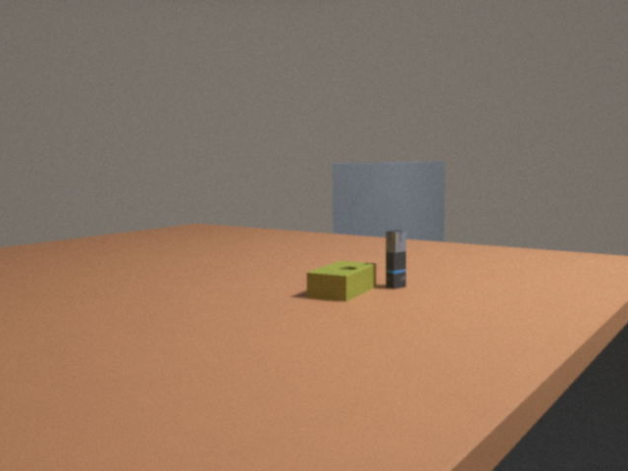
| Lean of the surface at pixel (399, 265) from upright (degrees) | 0 |
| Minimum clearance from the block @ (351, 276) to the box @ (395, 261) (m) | 0.012 |
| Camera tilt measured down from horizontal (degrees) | 7 |
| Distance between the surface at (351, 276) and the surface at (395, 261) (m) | 0.079 |
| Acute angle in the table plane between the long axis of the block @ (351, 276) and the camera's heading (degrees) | 28 |
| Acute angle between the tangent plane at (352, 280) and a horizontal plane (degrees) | 89 |
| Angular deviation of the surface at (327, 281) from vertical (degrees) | 0 |
